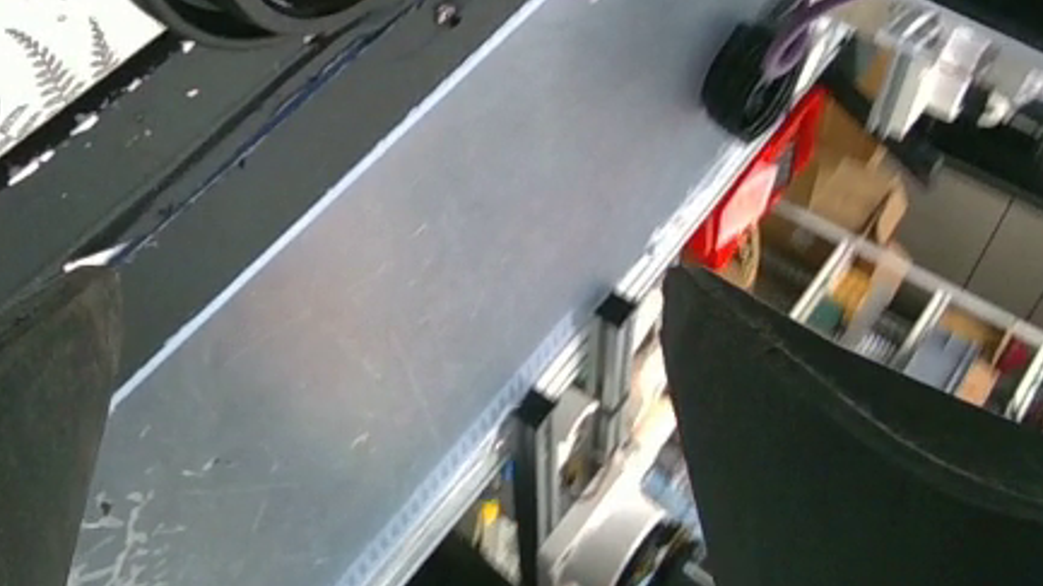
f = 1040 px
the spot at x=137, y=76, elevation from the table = 0 mm
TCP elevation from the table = 182 mm
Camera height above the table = 251 mm
